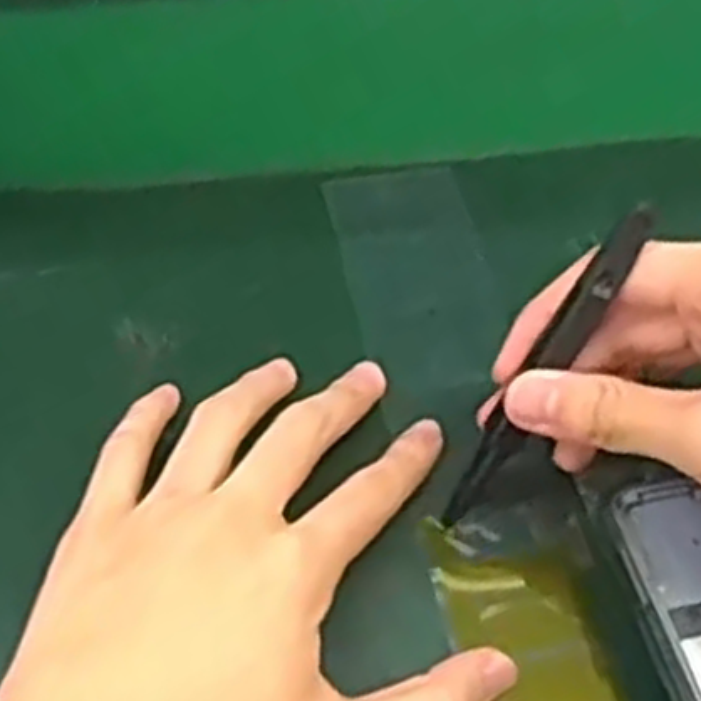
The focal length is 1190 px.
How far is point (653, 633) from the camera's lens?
0.330 m

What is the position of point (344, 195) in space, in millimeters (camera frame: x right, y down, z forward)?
(-2, -59, 452)

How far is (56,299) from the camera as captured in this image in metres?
0.417

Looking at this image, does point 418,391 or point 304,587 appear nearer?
point 304,587

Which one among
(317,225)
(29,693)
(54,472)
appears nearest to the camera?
(29,693)

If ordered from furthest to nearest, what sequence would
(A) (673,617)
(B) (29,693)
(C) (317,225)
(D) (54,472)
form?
(C) (317,225)
(D) (54,472)
(A) (673,617)
(B) (29,693)

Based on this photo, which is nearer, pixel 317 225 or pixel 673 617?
pixel 673 617

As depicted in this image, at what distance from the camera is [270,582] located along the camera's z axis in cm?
31.4

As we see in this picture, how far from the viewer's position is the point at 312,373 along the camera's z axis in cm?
40.7

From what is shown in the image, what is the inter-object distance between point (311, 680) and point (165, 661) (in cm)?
4.0

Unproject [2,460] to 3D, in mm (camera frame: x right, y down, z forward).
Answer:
(-110, 35, 375)

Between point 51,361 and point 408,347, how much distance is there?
122 mm

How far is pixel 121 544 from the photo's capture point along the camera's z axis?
0.324m

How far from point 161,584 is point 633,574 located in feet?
0.427

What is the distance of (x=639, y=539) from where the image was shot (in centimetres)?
34.4

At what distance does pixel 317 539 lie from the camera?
1.086ft

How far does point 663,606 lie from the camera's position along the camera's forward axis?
0.333 metres

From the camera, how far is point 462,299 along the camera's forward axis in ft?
1.399

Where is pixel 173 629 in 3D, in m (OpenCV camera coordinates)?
(-0.044, 0.070, 0.300)

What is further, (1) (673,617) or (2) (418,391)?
(2) (418,391)

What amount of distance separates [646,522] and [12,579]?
0.609 ft

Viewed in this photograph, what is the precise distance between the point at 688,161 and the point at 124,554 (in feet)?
0.904

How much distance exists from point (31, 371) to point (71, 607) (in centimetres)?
11.1
